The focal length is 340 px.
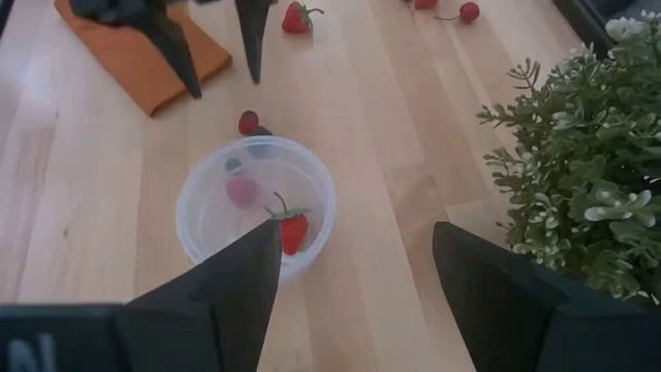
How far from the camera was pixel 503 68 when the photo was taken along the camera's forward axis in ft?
1.274

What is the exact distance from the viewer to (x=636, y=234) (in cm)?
13.5

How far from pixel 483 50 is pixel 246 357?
1.428ft

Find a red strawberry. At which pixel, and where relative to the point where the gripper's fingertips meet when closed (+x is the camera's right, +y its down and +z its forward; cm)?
[292,229], offset (-4.2, 1.9, 17.2)

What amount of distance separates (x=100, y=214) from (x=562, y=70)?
374mm

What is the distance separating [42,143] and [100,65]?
11.2 centimetres

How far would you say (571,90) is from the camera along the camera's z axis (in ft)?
0.555

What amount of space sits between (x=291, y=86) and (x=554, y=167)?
0.282m

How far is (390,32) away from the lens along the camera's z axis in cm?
41.6

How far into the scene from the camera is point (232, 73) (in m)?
0.387

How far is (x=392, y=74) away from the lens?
38.5 centimetres

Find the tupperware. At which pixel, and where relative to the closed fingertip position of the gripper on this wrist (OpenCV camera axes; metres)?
(254, 207), offset (-0.079, 0.001, 0.194)

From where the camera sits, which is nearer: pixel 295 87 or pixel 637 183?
pixel 637 183

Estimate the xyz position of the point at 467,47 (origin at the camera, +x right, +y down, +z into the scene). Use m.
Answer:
(0.165, -0.167, 0.404)

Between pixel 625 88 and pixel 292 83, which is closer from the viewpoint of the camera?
pixel 625 88

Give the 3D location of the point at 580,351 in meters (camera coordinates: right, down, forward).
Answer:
(0.040, 0.027, 0.054)

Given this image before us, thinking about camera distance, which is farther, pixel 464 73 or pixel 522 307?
pixel 464 73

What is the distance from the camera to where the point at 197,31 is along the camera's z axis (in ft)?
1.336

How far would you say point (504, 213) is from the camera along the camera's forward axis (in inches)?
12.13
